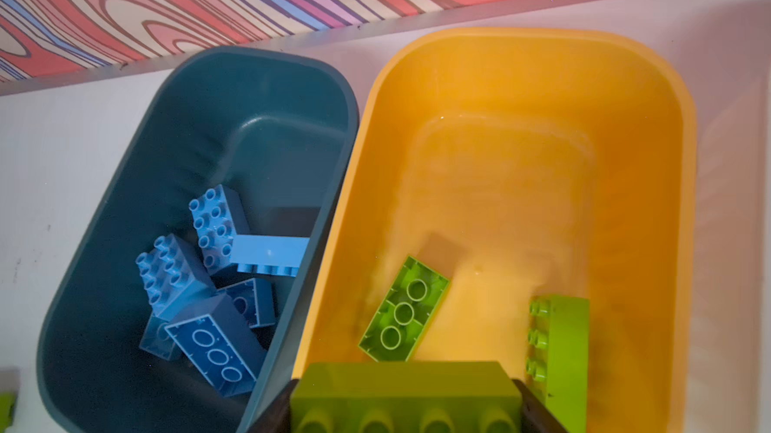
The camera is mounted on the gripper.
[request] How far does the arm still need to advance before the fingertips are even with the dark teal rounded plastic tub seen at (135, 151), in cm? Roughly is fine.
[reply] 15 centimeters along the approach axis.
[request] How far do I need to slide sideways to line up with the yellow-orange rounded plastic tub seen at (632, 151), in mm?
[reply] From here, 136 millimeters right.
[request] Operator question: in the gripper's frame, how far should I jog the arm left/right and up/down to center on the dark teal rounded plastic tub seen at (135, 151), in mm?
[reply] Shift 185 millimeters left and 41 millimeters up.
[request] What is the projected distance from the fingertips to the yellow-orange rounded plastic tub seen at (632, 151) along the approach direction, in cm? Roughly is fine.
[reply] Roughly 11 centimeters ahead of the tips.
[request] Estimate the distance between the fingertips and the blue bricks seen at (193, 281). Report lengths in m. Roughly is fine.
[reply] It's 0.17 meters.
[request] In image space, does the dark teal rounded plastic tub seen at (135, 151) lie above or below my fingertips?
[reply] In the image, the dark teal rounded plastic tub seen at (135, 151) is above the fingertips.
